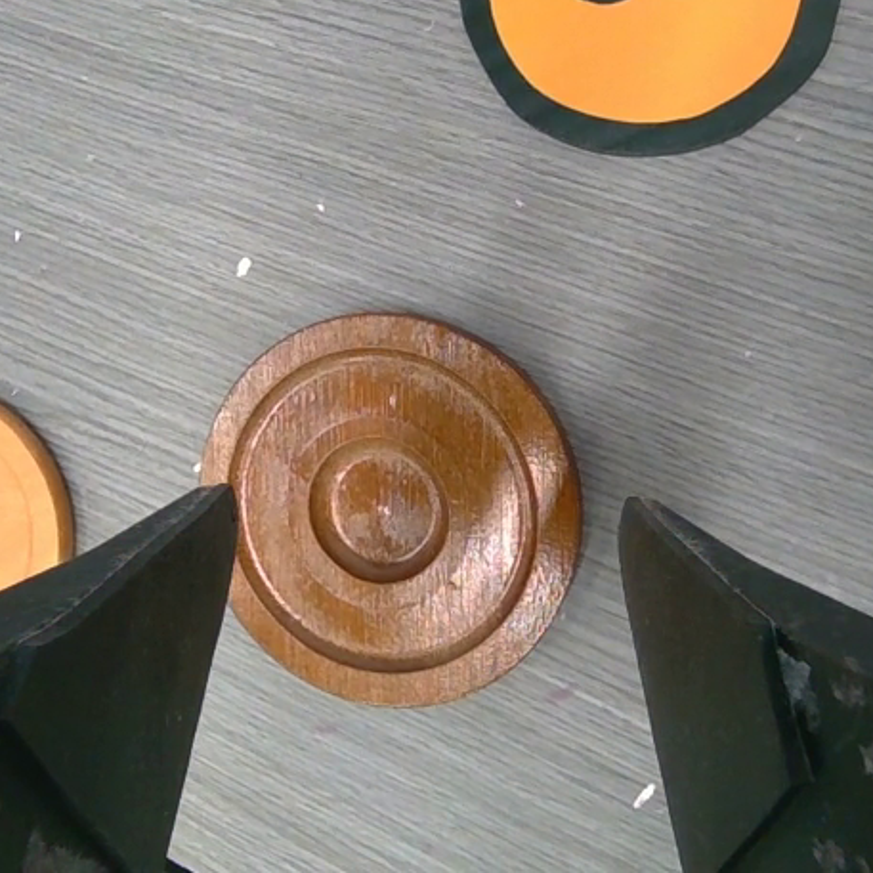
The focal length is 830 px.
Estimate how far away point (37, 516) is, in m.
0.261
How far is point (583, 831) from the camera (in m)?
0.229
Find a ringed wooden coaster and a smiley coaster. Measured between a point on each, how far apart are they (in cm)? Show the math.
Ringed wooden coaster: pixel (388, 451), depth ≈ 22.5 cm
Smiley coaster: pixel (642, 50), depth ≈ 20.4 cm
Offset in the image plane ≈ 11.9 cm
Depth offset = 22.5 - 20.4 = 2.1 cm
Straight-line distance = √(offset in the image plane² + depth offset²) = √(11.9² + 2.1²) = 12.1 cm
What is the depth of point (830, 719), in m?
0.070
